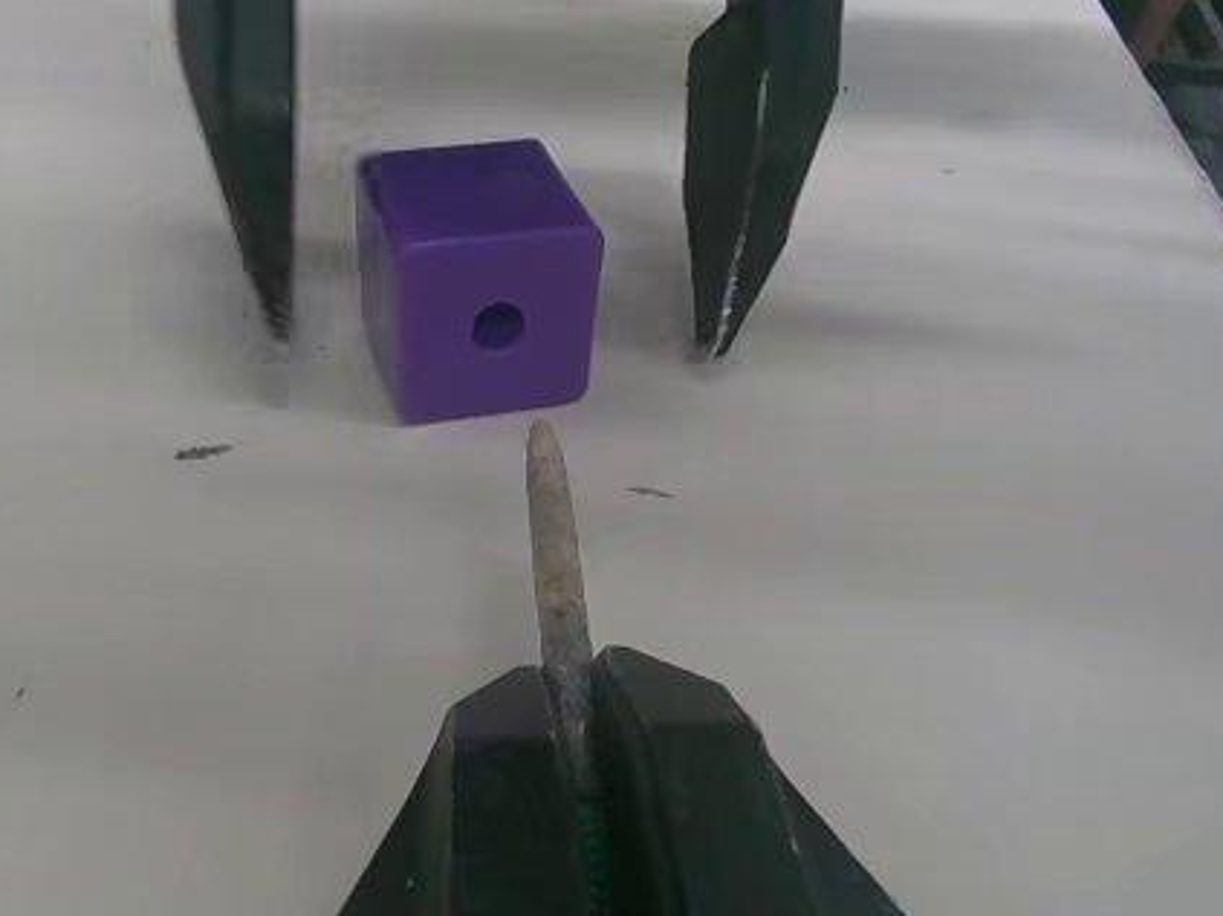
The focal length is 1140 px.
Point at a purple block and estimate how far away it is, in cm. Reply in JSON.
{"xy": [484, 275], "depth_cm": 15.3}
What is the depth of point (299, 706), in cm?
12.6
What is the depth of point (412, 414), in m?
0.17
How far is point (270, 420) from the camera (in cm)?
16.7
